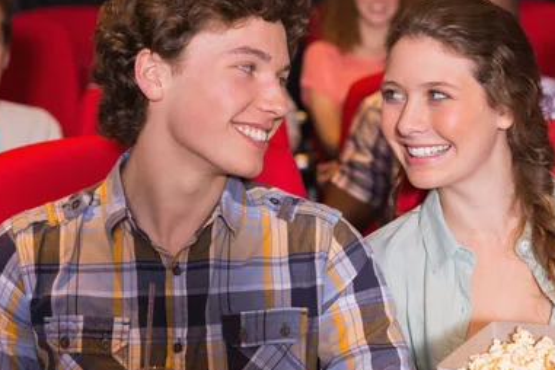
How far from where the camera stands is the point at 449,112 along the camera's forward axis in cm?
180

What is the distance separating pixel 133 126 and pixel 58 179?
0.16m

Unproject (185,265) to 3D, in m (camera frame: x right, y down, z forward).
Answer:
(-0.13, 0.11, 1.64)

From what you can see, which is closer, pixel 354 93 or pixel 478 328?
pixel 478 328

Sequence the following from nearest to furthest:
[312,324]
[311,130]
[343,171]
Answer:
1. [312,324]
2. [343,171]
3. [311,130]

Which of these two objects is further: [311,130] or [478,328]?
[311,130]

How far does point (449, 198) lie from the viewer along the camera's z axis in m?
1.86

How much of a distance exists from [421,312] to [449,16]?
0.47 metres

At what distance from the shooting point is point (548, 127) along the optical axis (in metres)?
1.86

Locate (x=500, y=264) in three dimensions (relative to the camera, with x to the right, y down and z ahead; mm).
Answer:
(355, 126, 1821)

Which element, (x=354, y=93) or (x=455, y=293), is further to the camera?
(x=354, y=93)

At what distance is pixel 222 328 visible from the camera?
63.7 inches

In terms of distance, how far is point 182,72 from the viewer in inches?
64.8

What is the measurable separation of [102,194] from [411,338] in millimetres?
522

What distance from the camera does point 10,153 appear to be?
1.79 meters

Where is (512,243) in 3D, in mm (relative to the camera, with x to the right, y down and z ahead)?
(376, 95, 1835)

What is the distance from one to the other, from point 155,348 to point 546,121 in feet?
2.44

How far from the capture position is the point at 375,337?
1.56 meters

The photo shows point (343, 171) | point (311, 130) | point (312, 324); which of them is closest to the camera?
point (312, 324)

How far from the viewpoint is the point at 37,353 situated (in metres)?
1.61

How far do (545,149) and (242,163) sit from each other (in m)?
0.53

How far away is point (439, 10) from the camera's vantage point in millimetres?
1818

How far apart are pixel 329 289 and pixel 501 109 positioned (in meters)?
0.46
